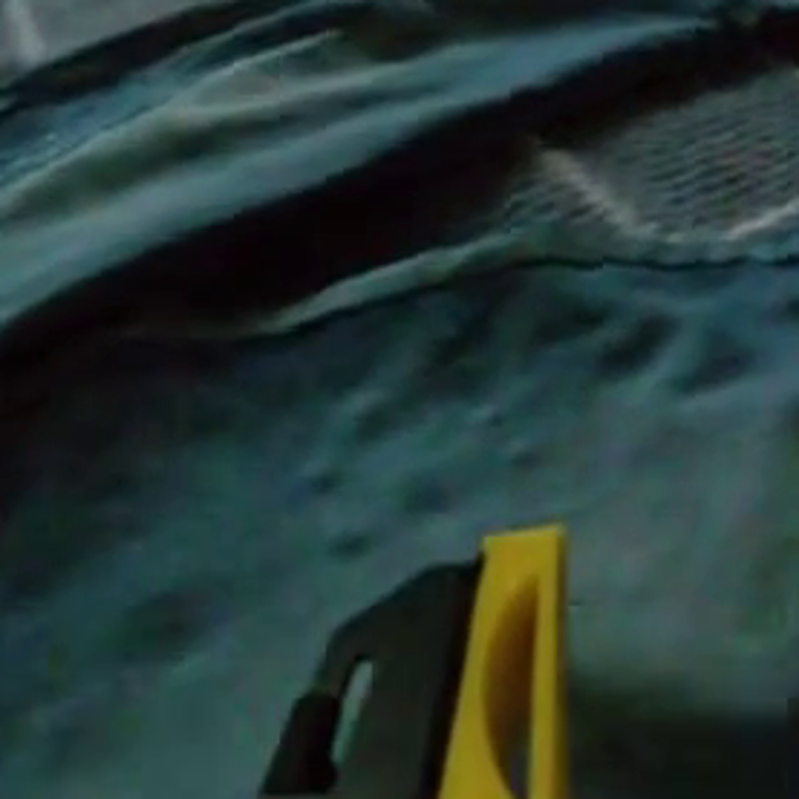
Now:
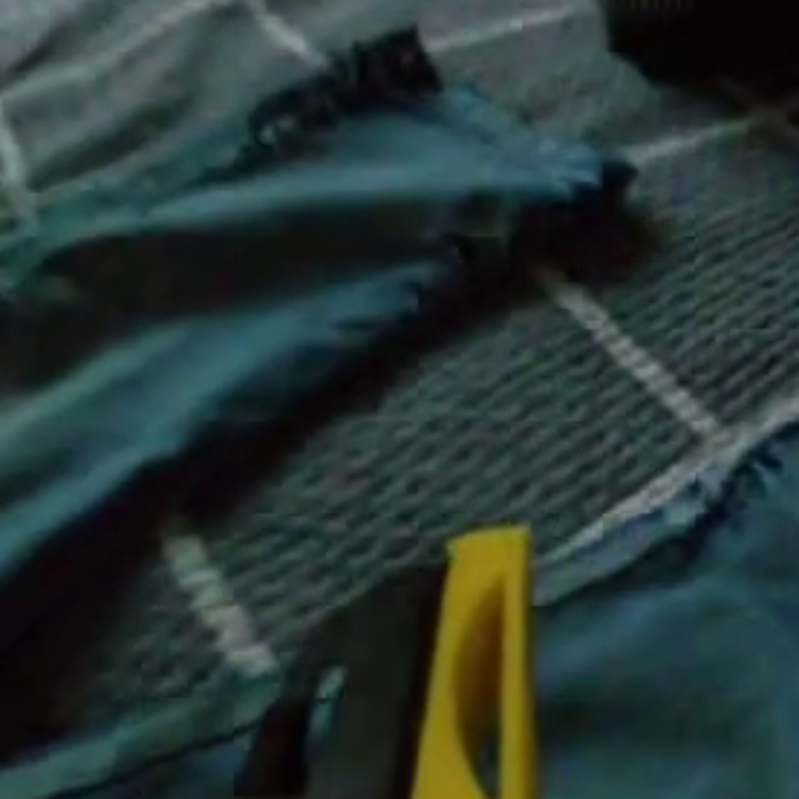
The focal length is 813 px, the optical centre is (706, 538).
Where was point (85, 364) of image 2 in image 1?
[431, 50]
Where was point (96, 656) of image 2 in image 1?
[472, 202]
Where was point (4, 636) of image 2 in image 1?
[398, 172]
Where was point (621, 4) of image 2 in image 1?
out of view
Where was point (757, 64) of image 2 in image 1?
out of view
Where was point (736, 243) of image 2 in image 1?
out of view
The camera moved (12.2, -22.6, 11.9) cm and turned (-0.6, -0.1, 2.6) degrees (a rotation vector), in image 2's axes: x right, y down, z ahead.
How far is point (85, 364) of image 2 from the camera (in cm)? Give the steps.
In image 1: (431, 50)
Lens distortion: too large to triangulate
Depth by eye ~ 33.8 cm
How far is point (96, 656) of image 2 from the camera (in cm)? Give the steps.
In image 1: (472, 202)
Lens distortion: too large to triangulate
Depth by eye ~ 28.2 cm
